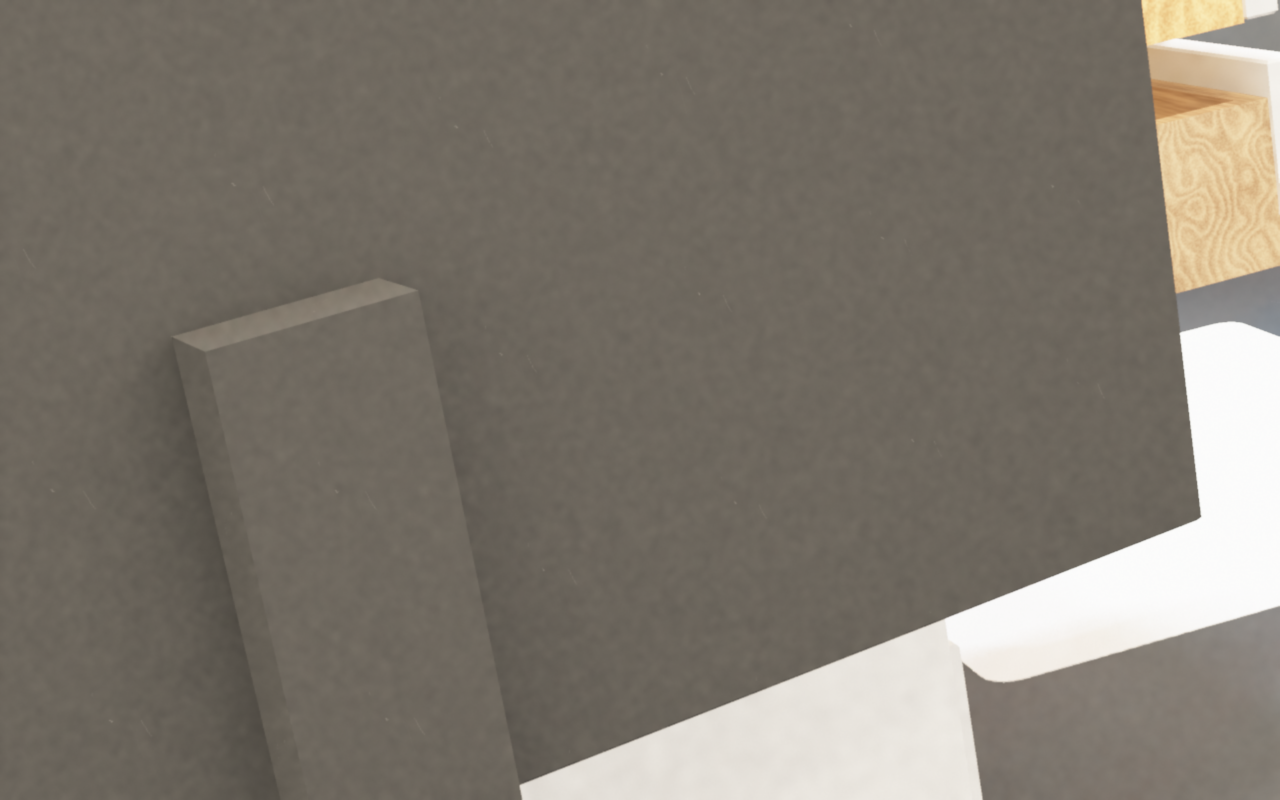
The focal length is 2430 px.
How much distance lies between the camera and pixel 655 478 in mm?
658

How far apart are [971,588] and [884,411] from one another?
65 mm

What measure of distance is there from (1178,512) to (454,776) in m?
0.261

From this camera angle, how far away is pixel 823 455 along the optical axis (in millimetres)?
683

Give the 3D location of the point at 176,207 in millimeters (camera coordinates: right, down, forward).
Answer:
(-111, -46, 582)

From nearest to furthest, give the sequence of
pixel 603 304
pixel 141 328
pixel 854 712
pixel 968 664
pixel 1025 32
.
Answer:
1. pixel 141 328
2. pixel 603 304
3. pixel 1025 32
4. pixel 854 712
5. pixel 968 664

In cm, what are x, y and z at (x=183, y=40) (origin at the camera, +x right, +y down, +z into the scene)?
(-10.8, -8.5, 57.6)

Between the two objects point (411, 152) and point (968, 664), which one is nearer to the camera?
point (411, 152)

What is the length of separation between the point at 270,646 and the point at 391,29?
155 millimetres

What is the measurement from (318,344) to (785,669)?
0.186 m

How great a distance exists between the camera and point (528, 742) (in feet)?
2.141

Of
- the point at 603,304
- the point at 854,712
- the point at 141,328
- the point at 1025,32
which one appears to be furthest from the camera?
the point at 854,712

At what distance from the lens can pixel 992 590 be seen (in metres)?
0.720

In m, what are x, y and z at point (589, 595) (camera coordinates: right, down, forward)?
(-0.014, 0.053, 0.654)

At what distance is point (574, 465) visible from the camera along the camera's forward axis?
25.42 inches

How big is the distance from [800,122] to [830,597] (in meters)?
0.136

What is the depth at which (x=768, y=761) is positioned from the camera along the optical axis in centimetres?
79.0

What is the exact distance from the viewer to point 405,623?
60.0 centimetres

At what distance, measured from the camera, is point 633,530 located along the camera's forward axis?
0.658m

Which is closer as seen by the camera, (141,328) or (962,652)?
(141,328)

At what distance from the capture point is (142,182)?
22.72 inches

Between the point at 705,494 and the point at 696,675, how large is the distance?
0.169 ft
